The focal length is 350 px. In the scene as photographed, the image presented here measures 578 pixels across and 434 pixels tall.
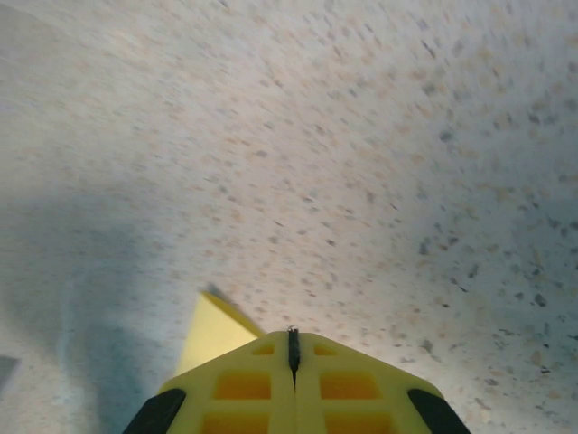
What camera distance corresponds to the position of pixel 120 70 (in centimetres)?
23.8

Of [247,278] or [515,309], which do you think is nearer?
[515,309]

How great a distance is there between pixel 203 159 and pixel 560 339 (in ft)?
0.524

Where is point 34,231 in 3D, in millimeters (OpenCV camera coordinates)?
(-230, 10, 315)

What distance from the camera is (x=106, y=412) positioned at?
0.228m

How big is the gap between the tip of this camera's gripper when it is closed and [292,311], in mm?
52

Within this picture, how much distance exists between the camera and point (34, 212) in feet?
1.039

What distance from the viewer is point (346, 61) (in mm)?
136

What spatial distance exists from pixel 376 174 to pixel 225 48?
0.351 feet

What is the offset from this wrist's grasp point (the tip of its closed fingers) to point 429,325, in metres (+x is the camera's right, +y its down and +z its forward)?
(0.043, -0.001, 0.020)

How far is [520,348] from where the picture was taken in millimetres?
99

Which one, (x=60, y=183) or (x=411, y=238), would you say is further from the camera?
(x=60, y=183)

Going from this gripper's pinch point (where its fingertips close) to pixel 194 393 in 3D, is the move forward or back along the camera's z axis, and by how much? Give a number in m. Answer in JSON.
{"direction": "back", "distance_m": 0.031}

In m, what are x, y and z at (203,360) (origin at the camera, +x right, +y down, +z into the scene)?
(-0.043, 0.069, 0.173)

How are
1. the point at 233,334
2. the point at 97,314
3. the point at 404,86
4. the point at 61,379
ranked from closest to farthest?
the point at 404,86 → the point at 233,334 → the point at 97,314 → the point at 61,379

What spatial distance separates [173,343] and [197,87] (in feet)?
0.452

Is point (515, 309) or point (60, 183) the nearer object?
point (515, 309)

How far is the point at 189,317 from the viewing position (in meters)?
0.183

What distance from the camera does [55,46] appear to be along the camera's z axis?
1.005ft

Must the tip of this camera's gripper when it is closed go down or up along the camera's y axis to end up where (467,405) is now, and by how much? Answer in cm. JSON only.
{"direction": "down", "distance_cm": 2.1}

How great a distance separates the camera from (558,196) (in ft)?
0.312

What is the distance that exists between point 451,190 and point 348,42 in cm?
7.0

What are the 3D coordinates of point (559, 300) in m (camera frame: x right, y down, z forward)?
(0.072, 0.022, 0.094)

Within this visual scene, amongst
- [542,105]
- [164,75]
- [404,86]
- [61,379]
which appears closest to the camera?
[542,105]

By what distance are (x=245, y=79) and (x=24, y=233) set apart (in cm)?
29.1

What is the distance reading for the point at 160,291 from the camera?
199mm

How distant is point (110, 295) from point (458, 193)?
217 millimetres
